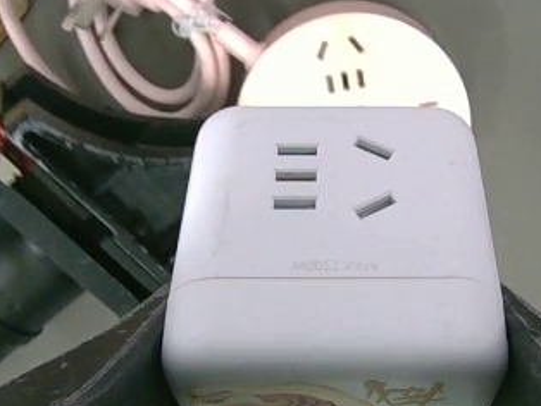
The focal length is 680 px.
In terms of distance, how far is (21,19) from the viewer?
1.187 feet

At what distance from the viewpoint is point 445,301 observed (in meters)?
0.106

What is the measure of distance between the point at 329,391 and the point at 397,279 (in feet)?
0.069

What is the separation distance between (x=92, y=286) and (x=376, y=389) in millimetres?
172

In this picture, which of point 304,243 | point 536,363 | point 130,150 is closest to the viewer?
point 536,363

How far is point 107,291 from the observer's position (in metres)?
0.261

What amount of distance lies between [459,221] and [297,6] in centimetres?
22.8

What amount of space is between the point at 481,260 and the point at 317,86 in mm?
176

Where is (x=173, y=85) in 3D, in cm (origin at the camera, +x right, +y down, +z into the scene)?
(-4.8, -5.9, 34.8)

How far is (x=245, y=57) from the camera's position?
0.288m

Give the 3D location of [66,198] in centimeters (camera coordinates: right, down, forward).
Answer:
(-7.2, -0.2, 25.2)

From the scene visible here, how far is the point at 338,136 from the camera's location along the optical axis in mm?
130

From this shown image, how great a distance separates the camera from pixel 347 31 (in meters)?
0.266

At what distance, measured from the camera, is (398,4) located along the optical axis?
30.8cm

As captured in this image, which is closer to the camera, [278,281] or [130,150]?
[278,281]

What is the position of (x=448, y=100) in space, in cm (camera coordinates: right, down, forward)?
(7.3, -4.2, 27.1)

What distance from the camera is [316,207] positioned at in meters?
0.120

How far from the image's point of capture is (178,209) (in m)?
0.268

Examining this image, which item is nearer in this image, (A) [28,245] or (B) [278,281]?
(B) [278,281]

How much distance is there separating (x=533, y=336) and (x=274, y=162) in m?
0.056

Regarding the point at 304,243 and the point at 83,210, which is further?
the point at 83,210

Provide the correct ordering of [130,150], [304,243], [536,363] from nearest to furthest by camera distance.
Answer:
[536,363]
[304,243]
[130,150]

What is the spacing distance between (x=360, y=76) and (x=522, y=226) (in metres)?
0.113
